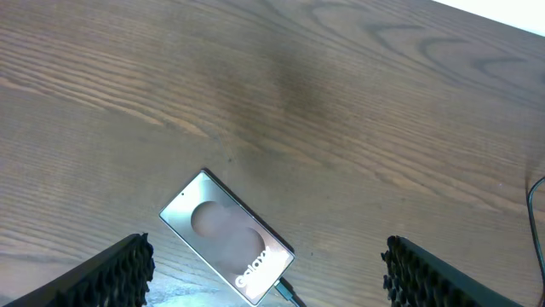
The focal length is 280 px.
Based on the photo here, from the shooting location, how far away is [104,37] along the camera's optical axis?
384 millimetres

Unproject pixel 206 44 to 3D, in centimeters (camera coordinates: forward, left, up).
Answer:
(40.5, 10.1, 16.0)

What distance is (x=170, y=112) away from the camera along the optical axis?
0.37 metres

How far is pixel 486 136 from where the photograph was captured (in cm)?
44.5

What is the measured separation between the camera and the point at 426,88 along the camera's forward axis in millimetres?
449

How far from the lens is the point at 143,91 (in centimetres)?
37.5

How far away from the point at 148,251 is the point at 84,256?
0.30 meters

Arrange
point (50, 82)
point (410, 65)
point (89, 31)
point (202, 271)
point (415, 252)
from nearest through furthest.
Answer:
point (415, 252)
point (202, 271)
point (50, 82)
point (89, 31)
point (410, 65)

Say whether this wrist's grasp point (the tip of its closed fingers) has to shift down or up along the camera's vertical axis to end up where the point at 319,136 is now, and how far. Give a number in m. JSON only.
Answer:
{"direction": "up", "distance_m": 0.058}

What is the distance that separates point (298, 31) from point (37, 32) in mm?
366

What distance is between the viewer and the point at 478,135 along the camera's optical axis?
1.452ft

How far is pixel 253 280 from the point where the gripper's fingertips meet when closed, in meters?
0.27

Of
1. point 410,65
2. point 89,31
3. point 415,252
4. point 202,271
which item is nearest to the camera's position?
point 415,252

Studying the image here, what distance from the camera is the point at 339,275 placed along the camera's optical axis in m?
0.36

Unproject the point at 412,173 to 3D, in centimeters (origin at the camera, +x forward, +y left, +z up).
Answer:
(40.9, -20.4, -2.9)

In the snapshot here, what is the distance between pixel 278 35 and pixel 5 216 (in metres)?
0.42

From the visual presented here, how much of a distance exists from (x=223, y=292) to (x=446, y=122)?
16.34 inches

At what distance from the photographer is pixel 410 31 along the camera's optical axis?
0.47m

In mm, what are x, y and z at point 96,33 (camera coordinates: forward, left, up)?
(384, 250, 168)

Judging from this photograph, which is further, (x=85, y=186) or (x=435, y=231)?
(x=435, y=231)

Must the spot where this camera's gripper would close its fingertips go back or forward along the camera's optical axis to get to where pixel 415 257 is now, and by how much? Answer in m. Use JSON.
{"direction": "back", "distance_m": 0.017}

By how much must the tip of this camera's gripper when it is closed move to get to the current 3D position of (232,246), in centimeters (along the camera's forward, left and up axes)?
(24.9, 5.1, -8.2)

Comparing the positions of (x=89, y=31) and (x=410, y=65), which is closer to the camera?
(x=89, y=31)

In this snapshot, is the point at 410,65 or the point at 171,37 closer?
the point at 171,37

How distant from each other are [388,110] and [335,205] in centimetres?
17.2

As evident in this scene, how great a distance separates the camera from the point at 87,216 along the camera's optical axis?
0.33 metres

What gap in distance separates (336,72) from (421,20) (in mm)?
199
